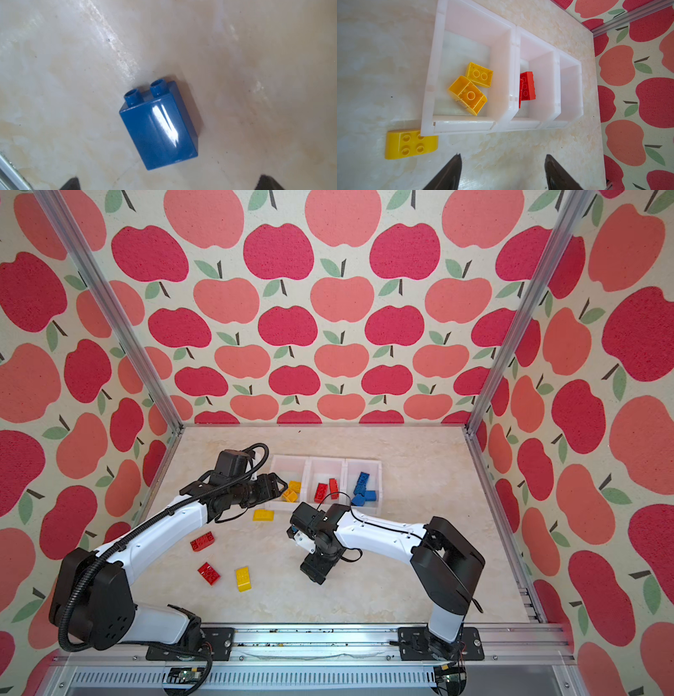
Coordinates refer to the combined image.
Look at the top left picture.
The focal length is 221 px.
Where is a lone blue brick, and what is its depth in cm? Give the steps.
Position in the image: (160, 126)
Edges: (145, 92), (174, 162)
Size in the image = sqrt((174 - 145)^2 + (162 - 92)^2) = 76 px
Actual size ≈ 4.0 cm
Depth = focal length * actual size / size in the image = 221 * 4.0 / 76 = 11.6 cm
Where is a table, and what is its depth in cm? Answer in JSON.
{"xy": [294, 12], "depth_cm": 10.7}
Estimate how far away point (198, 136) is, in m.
0.135
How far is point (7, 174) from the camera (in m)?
0.166
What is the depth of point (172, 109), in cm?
11.5
